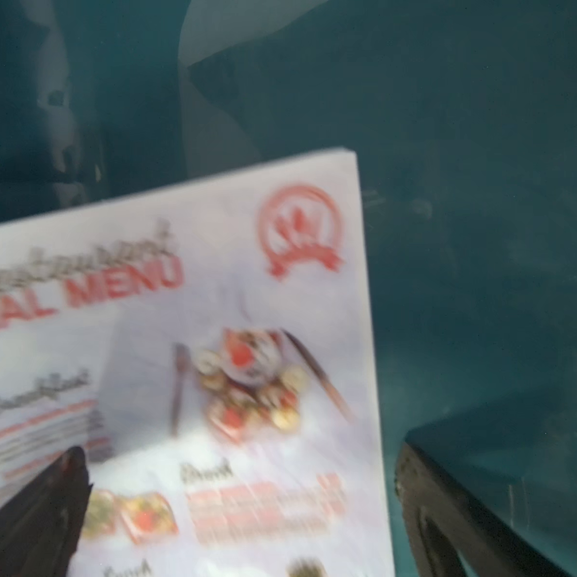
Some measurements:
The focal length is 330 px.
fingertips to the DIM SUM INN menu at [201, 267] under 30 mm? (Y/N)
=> N
